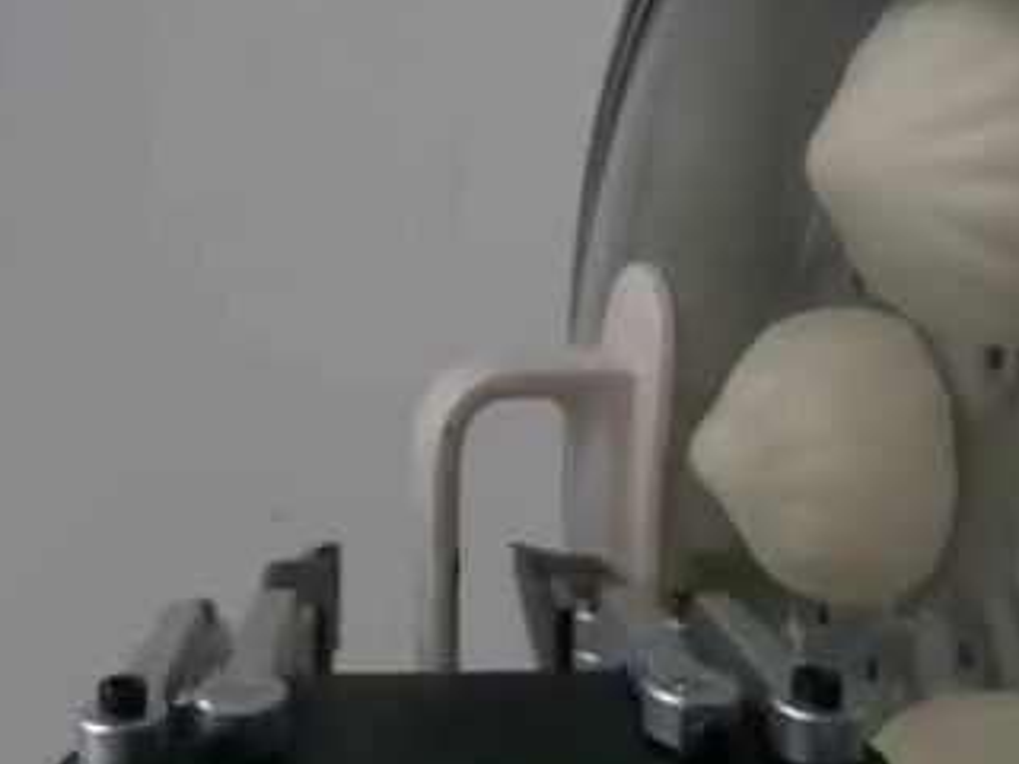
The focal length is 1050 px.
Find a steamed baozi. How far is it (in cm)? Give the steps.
Position in the image: (823, 440)
Endpoints: (761, 338), (925, 577)
Size in pixels = sqrt((925 - 761)**2 + (577 - 338)**2) = 290 px
True size ~ 6.9 cm
Depth = focal length * true size / size in pixels = 1050 * 6.9 / 290 = 25.0 cm
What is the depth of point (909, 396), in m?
0.25
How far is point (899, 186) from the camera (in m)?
0.19
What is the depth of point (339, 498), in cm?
52.3
